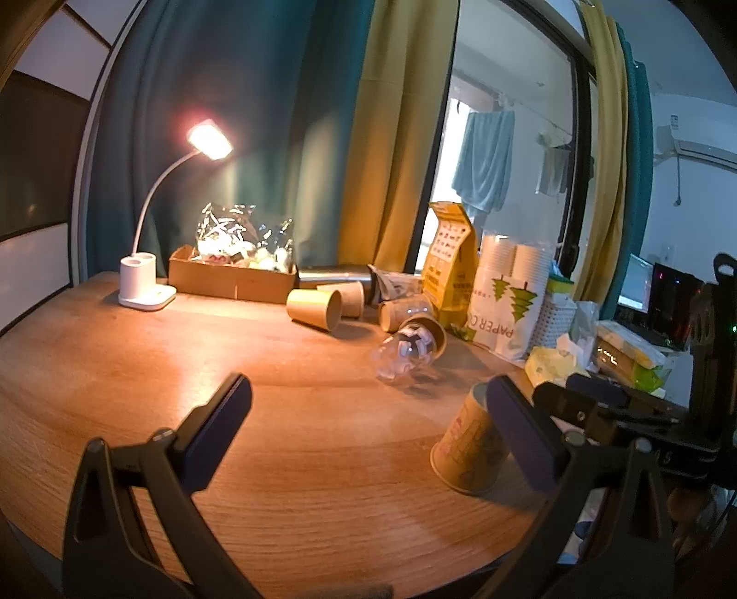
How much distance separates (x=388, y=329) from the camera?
0.503 meters

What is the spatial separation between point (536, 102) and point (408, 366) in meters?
2.328

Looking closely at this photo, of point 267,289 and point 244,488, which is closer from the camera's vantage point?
point 244,488

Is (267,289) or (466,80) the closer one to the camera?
(267,289)

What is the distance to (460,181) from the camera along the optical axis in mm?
1679

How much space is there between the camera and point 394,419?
28.7cm

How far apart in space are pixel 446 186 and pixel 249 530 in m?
1.999

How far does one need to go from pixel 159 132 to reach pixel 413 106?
545mm

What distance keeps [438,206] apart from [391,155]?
0.485 feet

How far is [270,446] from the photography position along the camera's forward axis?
21.2 centimetres

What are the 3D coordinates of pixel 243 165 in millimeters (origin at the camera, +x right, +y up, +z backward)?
(-261, 287, -514)

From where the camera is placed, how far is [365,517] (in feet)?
0.536

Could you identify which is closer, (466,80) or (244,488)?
(244,488)

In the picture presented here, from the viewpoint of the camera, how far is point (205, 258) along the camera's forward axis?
0.459m

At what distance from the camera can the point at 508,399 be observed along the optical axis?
0.301 feet

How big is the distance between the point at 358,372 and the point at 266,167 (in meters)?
0.477

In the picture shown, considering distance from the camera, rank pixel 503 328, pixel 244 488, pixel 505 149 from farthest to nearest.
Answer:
1. pixel 505 149
2. pixel 503 328
3. pixel 244 488

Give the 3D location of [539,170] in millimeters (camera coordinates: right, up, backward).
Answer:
(1354, 1017, -1739)

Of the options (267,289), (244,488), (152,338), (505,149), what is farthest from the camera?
(505,149)

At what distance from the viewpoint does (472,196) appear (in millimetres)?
1624

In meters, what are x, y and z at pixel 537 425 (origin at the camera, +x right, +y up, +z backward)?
(0.055, -0.040, -0.073)

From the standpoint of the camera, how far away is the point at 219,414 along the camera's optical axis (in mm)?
81

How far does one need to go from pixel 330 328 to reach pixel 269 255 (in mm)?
223
